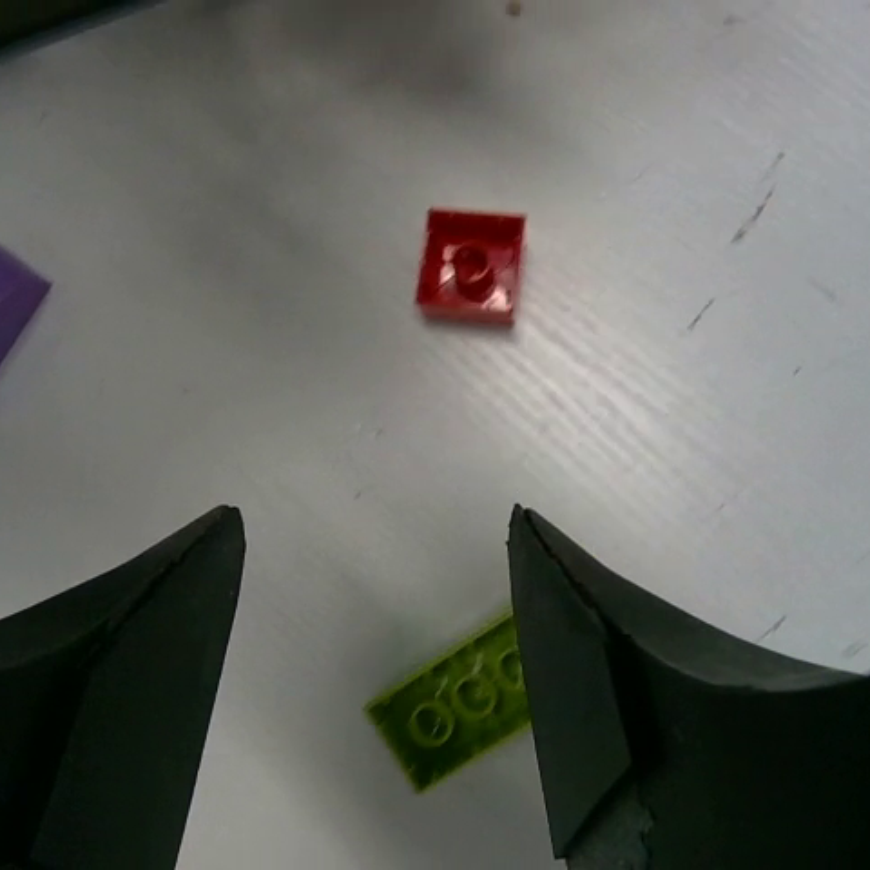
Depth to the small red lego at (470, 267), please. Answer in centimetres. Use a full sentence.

The small red lego at (470, 267) sits 22.9 centimetres from the camera.

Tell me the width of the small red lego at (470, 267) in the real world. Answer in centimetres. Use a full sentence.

The real-world width of the small red lego at (470, 267) is close to 3.2 centimetres.

